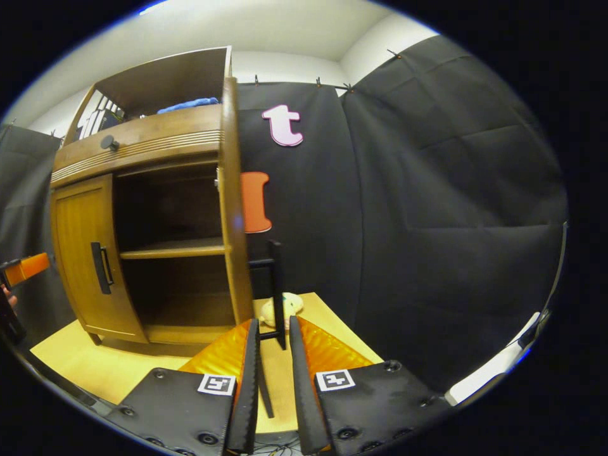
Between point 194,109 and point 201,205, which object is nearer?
point 194,109

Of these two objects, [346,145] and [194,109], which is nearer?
[194,109]

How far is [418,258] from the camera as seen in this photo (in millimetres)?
832

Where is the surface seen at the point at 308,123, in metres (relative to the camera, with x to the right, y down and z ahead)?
(0.053, -0.699, 1.061)

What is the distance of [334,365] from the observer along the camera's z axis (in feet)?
0.24

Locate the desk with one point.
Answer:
(113, 367)

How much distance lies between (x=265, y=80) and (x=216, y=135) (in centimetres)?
109.5

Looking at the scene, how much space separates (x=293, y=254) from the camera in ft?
3.46

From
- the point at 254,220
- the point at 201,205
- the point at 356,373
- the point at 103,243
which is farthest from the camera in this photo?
the point at 254,220

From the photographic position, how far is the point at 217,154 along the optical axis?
1.290 ft

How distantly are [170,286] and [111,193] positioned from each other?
56.2 centimetres

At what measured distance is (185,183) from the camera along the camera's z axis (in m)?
0.68

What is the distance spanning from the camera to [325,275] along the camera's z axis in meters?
1.08

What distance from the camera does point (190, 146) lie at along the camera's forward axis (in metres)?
0.35

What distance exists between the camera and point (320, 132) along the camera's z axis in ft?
3.51

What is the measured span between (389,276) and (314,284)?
40.9 centimetres

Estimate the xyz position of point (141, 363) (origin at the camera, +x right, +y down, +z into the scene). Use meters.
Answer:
(-0.438, 0.451, 0.304)

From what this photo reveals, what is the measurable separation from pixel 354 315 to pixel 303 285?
1.368 feet
